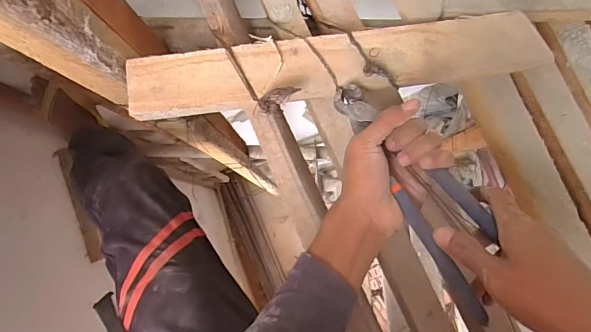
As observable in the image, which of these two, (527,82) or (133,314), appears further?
(133,314)

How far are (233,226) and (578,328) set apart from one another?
2.75 metres

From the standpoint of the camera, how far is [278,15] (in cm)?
44.7

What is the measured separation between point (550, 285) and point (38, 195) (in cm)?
99.0

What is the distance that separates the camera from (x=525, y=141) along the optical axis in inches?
17.08

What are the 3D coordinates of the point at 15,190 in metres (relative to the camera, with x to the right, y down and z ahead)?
(-0.573, 0.049, 0.893)

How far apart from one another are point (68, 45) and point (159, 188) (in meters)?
0.27

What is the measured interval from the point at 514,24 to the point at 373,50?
0.15 meters

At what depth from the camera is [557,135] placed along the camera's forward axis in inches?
16.70

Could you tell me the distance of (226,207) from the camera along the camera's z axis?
113.32 inches

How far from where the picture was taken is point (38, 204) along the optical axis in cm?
92.8

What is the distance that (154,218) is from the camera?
0.53 metres

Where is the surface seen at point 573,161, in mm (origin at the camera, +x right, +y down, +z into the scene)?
(295, -5, 423)

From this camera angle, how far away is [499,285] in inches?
10.86

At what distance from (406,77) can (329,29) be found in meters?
0.10

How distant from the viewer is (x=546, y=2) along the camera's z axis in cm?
39.2

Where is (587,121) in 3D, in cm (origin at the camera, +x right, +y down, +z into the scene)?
(31.3, -4.7, 42.4)

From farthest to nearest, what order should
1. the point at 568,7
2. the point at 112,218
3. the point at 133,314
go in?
the point at 112,218, the point at 133,314, the point at 568,7

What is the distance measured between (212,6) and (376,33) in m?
0.18

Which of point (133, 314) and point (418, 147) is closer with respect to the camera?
point (418, 147)

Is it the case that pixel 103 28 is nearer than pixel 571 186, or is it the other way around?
pixel 103 28

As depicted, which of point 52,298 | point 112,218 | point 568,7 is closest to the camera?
point 568,7

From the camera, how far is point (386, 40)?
0.40 meters
